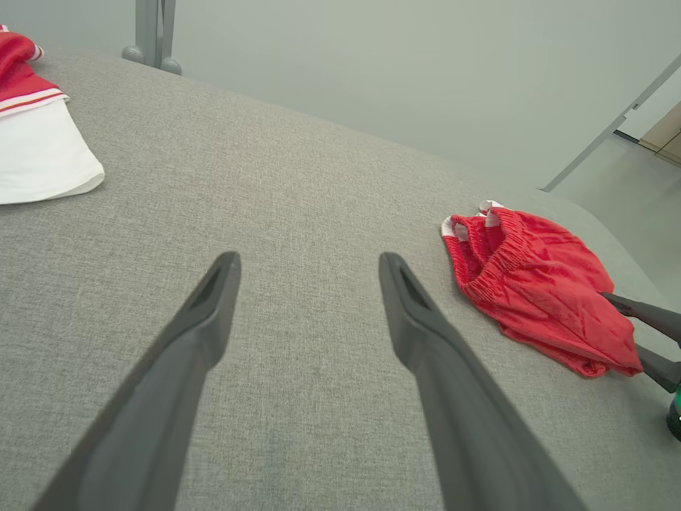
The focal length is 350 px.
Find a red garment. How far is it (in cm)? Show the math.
Position in the image: (533, 277)
Opposite edges: (472, 217), (630, 375)
Apparent size = sqrt((630 - 472)^2 + (375 - 217)^2) = 223 px
Physical size: about 17.9 cm
Distance = focal length * physical size / apparent size = 350 * 17.9 / 223 = 28.1 cm
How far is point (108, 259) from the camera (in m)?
0.20
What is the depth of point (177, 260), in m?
0.22
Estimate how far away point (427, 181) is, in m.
0.40
